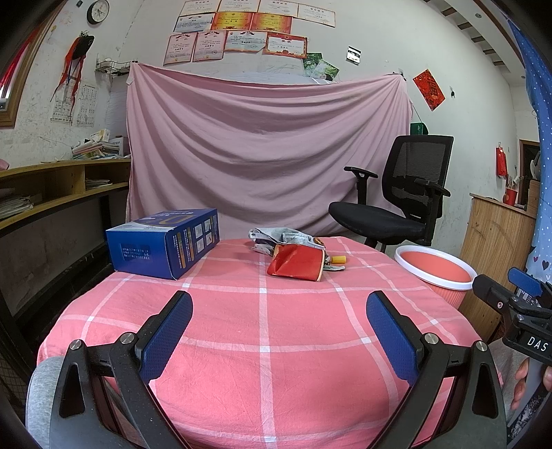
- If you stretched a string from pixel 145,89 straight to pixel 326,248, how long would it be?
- 1295 mm
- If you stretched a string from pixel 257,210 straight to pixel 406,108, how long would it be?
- 1288 mm
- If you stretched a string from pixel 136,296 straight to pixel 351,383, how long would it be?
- 259 mm
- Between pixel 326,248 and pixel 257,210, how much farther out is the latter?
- 693 mm
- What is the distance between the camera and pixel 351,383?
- 134 mm
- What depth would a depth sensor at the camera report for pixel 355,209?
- 957 mm
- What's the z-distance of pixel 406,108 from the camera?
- 1108 mm
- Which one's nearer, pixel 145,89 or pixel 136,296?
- pixel 136,296
